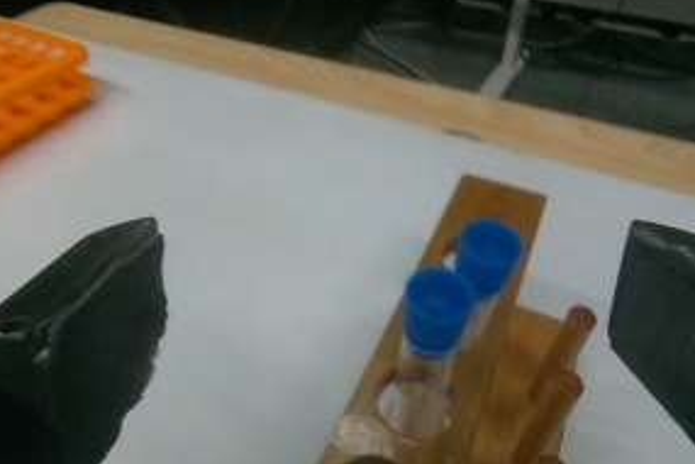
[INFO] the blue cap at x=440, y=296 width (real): 14 mm
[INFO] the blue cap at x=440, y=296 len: 21 mm
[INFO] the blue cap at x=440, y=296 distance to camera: 127 mm
